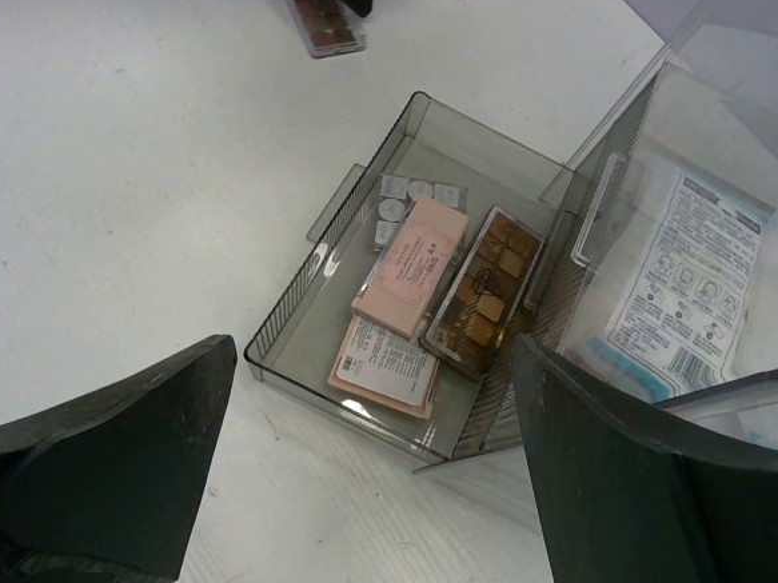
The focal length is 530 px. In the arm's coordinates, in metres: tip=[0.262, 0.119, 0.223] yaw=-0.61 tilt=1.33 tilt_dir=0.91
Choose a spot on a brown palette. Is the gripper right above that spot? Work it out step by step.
Brown palette: pixel (466, 330)
Going straight down, the gripper lands at: (317, 450)
Error right in the image: about 0.093 m
Error up in the image: about 0.080 m
Image right, in the arm's axes = (cos(yaw), sin(yaw)) = (cos(-0.61), sin(-0.61)) = (0.820, -0.573)
Image up, in the arm's axes = (-sin(yaw), cos(yaw)) = (0.573, 0.820)
Move = error right * image right + error up * image up = 0.093 * (0.820, -0.573) + 0.080 * (0.573, 0.820) = (0.122, 0.012) m
Target = tip + move = (0.262, 0.119) + (0.122, 0.012) = (0.384, 0.131) m
Length of the move = sqrt(0.122^2 + 0.012^2) = 0.123 m
Lined up (within 0.02 m)? 0.123 >= 0.02, so no
